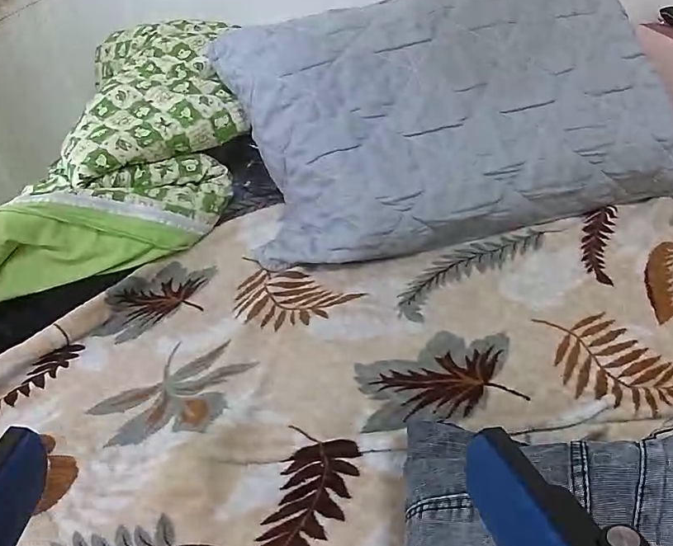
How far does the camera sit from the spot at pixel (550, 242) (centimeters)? About 60.4 centimetres
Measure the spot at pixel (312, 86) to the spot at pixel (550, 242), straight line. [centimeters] About 36.7 centimetres
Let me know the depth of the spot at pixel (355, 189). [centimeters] About 61.0 centimetres
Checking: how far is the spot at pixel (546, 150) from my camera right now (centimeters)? About 60.1 centimetres
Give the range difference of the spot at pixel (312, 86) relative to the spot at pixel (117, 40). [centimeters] About -21.6 centimetres
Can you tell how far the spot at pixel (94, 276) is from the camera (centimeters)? About 61.8 centimetres
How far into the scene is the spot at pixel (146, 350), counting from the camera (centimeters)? About 54.2 centimetres
